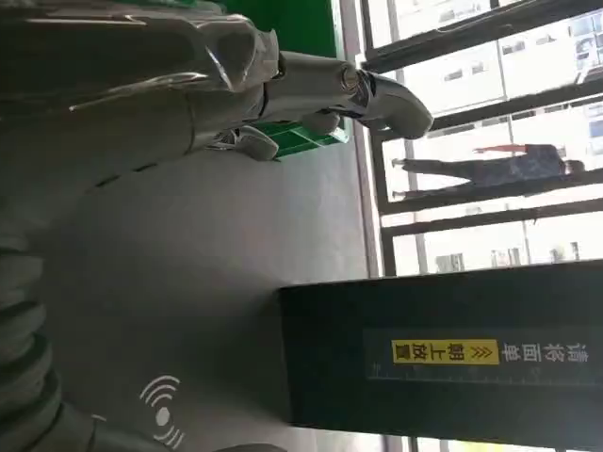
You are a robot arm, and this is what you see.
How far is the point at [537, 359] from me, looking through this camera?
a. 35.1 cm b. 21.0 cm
b
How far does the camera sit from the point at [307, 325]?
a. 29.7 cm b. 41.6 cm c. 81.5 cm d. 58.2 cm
a
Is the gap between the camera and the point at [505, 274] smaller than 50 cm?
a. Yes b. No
a
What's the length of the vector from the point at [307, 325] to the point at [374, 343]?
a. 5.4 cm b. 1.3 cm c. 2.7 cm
a
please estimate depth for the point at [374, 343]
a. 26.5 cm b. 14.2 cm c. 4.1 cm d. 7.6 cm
a
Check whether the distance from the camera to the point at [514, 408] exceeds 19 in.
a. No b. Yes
a
